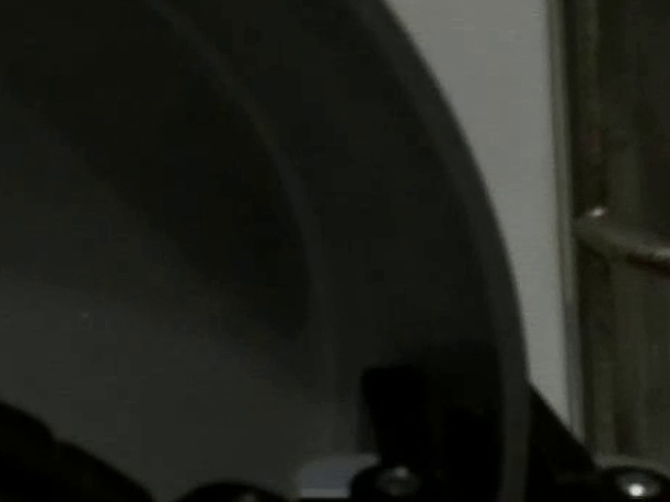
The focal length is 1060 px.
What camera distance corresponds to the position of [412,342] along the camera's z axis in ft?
0.546

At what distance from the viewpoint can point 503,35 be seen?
21.4cm

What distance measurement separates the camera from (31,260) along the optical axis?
18.7cm

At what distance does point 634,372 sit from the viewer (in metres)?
0.244

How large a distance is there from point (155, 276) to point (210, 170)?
0.074 feet

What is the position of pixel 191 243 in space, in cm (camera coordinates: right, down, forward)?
(-2.5, -0.1, 18.6)

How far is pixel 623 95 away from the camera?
0.224 m

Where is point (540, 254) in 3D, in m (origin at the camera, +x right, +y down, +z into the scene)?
(0.043, 0.001, 0.231)

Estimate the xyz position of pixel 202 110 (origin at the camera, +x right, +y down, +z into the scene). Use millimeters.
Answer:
(-22, -23, 176)

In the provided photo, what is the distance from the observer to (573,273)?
23.1cm

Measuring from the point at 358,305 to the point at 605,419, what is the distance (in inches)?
3.66

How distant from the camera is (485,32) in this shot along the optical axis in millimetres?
214

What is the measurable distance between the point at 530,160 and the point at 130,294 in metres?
0.088

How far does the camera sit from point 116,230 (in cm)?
18.6

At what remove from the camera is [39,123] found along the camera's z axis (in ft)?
0.589
